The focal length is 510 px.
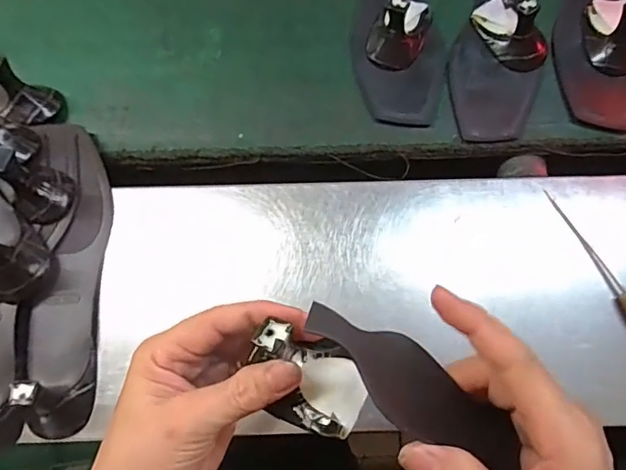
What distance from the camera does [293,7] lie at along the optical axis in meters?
0.504

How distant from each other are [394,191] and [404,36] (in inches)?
5.94

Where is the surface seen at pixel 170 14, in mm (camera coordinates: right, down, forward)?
(-133, -210, 513)

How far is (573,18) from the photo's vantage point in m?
0.463

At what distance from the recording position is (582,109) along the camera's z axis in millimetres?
439

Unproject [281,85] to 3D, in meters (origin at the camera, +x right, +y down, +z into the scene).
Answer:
(-0.027, -0.137, 0.478)

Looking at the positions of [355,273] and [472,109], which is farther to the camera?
[472,109]

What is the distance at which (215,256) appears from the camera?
1.379 feet

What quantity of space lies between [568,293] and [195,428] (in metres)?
0.287

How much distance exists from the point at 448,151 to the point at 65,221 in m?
0.323

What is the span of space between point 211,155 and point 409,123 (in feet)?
0.587

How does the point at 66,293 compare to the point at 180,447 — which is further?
the point at 66,293

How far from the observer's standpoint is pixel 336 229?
0.413 meters

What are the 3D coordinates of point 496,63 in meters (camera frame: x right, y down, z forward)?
(0.171, -0.159, 0.460)

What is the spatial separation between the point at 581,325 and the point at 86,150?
0.431 metres

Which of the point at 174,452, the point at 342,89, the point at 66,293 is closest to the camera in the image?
the point at 174,452

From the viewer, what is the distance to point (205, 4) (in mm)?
515

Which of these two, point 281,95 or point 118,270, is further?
point 281,95

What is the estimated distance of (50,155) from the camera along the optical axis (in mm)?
454

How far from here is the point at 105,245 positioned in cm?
43.0

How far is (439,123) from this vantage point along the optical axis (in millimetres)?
451

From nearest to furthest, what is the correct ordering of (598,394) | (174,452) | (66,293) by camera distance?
(174,452) → (598,394) → (66,293)

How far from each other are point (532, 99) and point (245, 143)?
263 millimetres
